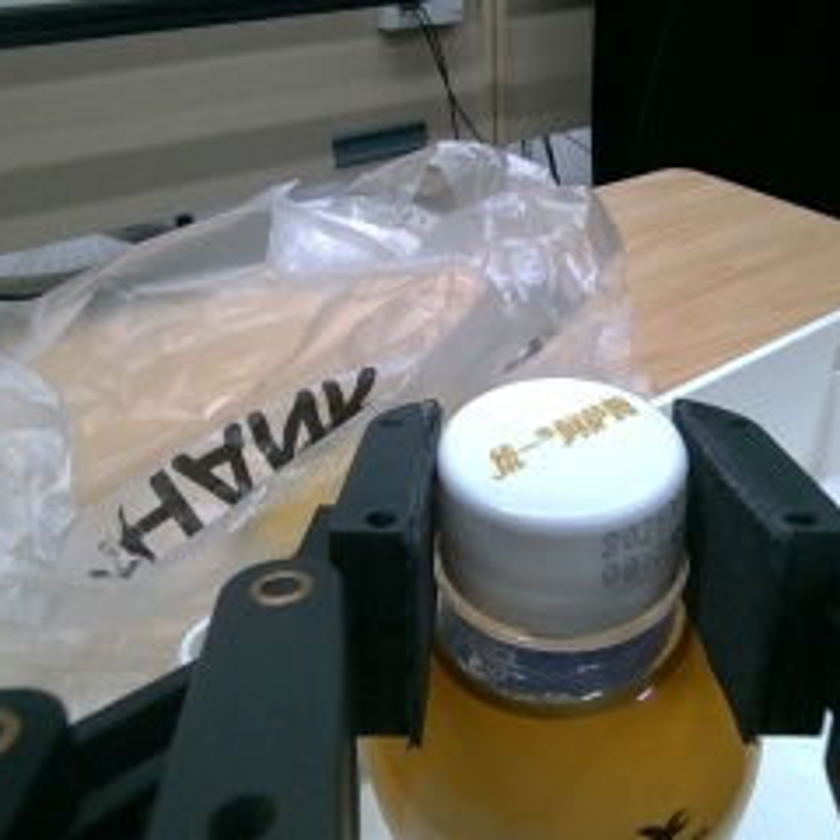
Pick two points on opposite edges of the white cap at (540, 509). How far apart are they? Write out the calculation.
Actual span ≈ 2.6 cm
Endpoints: (439, 509), (684, 509)
Span in the image = 684 - 439 = 245 px
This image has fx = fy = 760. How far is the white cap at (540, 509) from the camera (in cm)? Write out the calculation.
Depth = focal length * actual span / span in the image = 760 * 2.6 / 245 = 8.1 cm
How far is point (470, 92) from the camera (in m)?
1.624
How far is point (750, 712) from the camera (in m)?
0.077
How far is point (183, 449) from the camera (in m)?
0.243
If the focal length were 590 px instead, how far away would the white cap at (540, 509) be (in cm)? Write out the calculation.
Depth = focal length * actual span / span in the image = 590 * 2.6 / 245 = 6.3 cm
